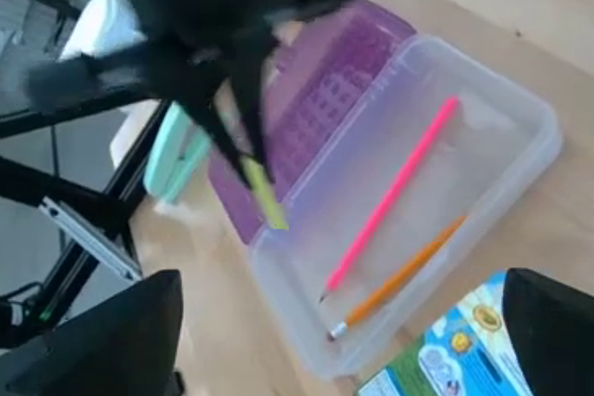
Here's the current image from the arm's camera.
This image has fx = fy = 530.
### If this photo were turned upside down, would the yellow eraser show up to the left or right of the orange pencil at (356,312)?
Right

### If you tore the picture into two strips with a vertical tear separating the pink pencil at (453,101) from the yellow eraser, which strip would the yellow eraser be on, the right or left strip?
Left

### Would pushing the orange pencil at (356,312) away from the pink pencil at (453,101) send it rightward in this image?
No

